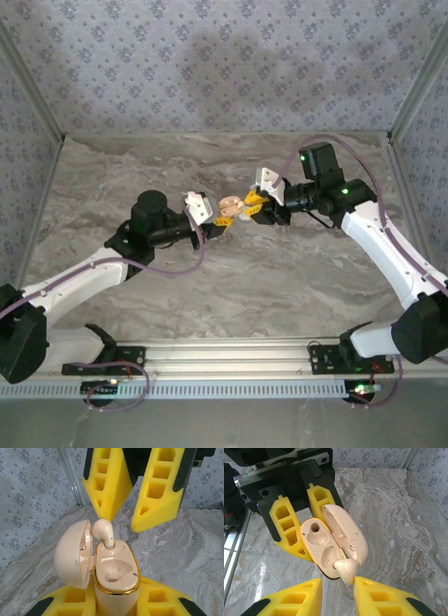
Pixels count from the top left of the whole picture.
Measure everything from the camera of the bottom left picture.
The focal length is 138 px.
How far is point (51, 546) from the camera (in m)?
0.53
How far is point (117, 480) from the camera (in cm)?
8.7
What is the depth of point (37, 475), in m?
0.59
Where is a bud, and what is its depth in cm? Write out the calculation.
Pixel: (102, 530)
Opposite edges: (92, 534), (113, 534)
Apparent size = 113 - 92 = 21 px
Real size ≈ 1.3 cm
Depth = focal length × real size / apparent size = 138 × 1.3 / 21 = 8.5 cm
